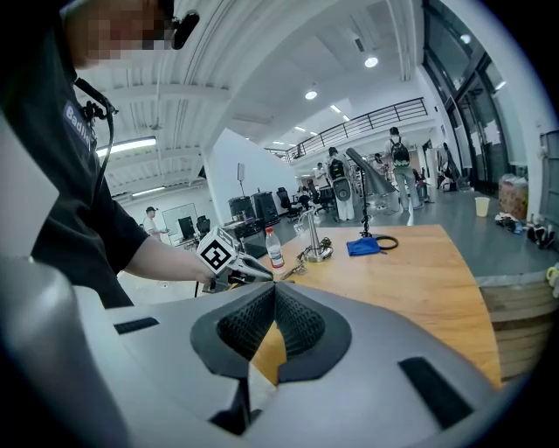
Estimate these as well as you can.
which nearer the surface at column 201, row 149 vs the surface at column 320, row 206: surface at column 201, row 149
distance camera to the surface at column 329, row 267 (centimetres): 56
depth gap the surface at column 294, row 216 vs the surface at column 369, row 233 (centimetres): 336
d_depth(the surface at column 257, row 271, the surface at column 203, row 303) (centimetres): 25
the surface at column 201, row 149 to the surface at column 203, row 303 dist (centimetres): 379
measured distance the surface at column 329, row 267 to the surface at column 369, row 233 (centimetres): 35
d(the surface at column 257, row 271, the surface at column 294, row 216) (centimetres): 378
